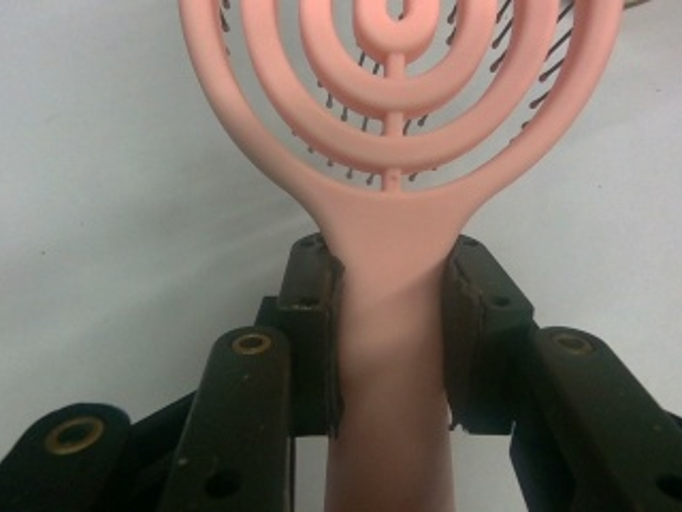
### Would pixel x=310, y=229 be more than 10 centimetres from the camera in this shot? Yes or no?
Yes.

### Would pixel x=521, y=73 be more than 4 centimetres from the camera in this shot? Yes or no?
Yes.

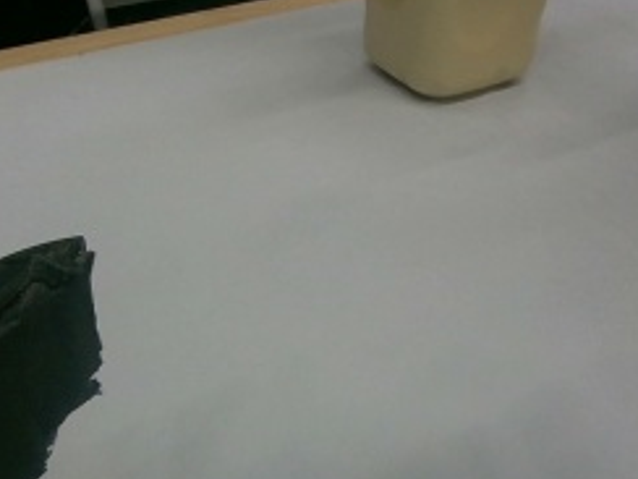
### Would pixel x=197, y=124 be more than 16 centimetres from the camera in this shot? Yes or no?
Yes.

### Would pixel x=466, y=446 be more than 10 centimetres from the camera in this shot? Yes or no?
Yes.

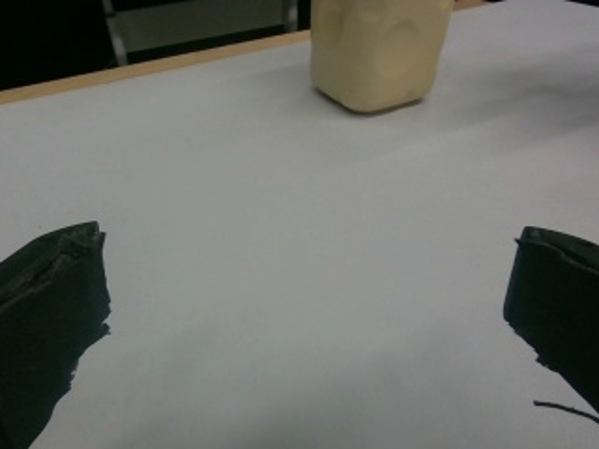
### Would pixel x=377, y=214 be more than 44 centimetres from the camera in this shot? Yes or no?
No.

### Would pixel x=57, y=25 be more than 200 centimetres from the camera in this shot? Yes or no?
No.

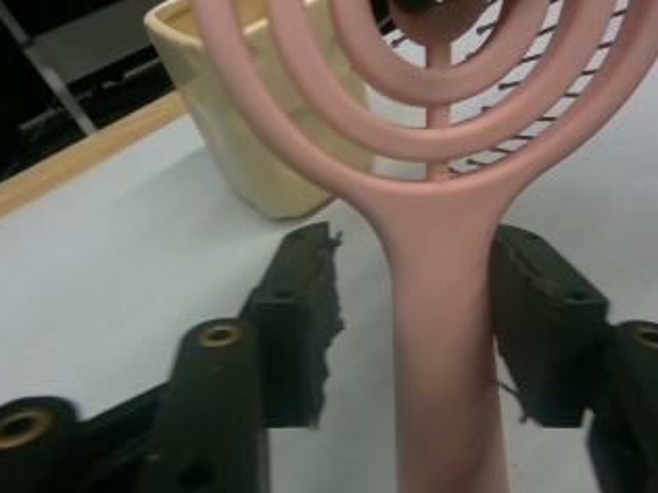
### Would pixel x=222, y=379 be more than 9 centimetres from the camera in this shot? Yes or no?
No.

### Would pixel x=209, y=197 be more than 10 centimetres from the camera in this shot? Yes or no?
Yes.

